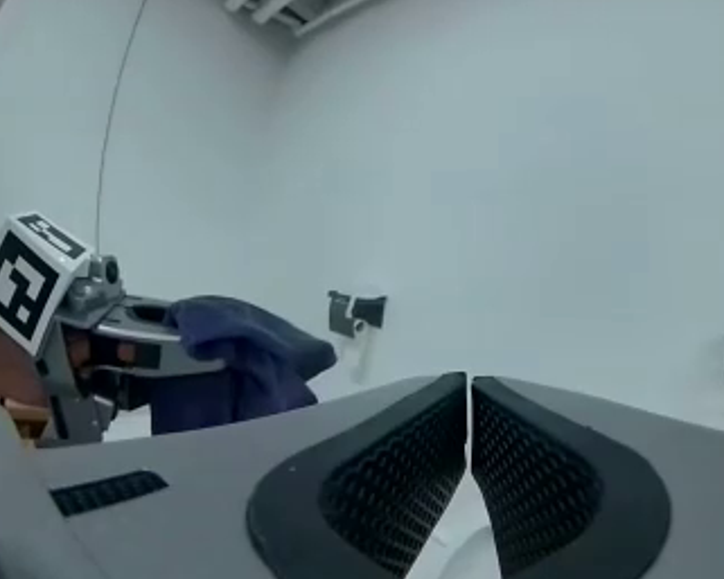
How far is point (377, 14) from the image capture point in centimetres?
133.0

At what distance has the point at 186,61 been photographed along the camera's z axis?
5.036 feet

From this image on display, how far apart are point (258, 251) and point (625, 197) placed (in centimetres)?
160.4

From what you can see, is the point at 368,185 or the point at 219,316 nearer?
the point at 219,316

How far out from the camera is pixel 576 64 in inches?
26.29

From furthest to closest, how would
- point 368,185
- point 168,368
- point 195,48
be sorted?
point 195,48
point 368,185
point 168,368

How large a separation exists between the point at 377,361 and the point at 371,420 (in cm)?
105.2

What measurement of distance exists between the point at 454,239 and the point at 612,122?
0.54 m

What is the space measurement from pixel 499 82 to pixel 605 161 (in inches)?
17.23

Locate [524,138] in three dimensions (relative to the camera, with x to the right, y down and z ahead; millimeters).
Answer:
(427, -405, 786)

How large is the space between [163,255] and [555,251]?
66.57 inches

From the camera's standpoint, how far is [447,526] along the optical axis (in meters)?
0.59

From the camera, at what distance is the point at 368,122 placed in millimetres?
1259

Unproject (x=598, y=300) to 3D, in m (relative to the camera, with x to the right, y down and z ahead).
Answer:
(0.515, 0.047, 0.646)

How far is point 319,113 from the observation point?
1.53 m

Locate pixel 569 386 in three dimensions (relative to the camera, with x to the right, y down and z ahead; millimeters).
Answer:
(453, 244, 691)

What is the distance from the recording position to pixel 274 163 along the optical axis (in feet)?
5.79

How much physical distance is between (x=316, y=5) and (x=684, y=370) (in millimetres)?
2523

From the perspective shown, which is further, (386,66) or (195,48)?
(195,48)

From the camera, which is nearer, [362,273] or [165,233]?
[362,273]

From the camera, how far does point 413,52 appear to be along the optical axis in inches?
44.37

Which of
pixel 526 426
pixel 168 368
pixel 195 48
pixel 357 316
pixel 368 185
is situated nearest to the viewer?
pixel 526 426

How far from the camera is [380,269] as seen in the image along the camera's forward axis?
1142mm
